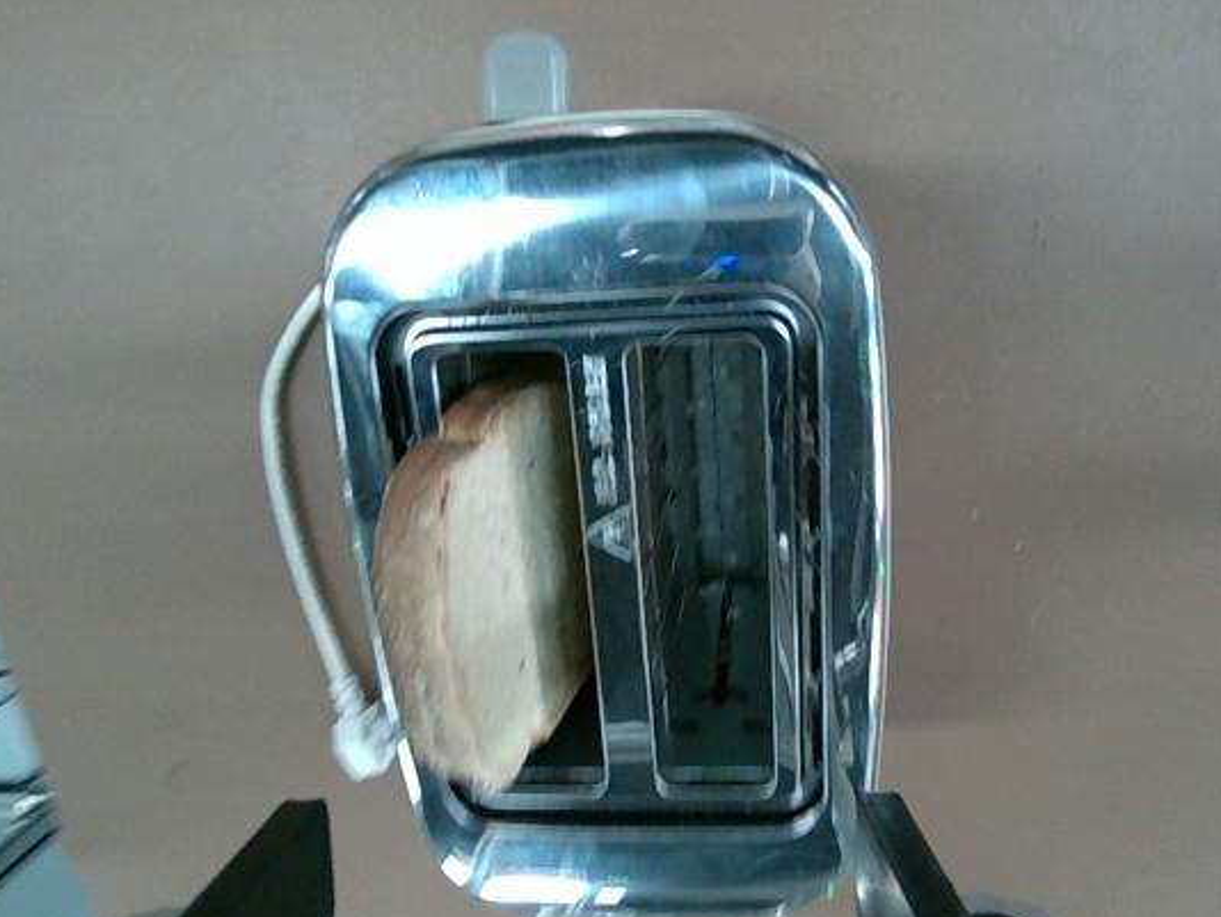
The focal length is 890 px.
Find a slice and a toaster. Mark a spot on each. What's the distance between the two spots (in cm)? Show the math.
Slice: at (476, 549), depth ≈ 22.9 cm
Toaster: at (664, 259), depth ≈ 22.2 cm
Gap in the image plane ≈ 8.8 cm
Depth gap = 22.9 - 22.2 = 0.7 cm
Straight-line distance = √(gap in the image plane² + depth gap²) = √(8.8² + 0.7²) = 8.8 cm
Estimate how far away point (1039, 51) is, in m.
0.365
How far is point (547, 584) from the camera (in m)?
0.271
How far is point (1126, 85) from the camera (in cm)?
36.5
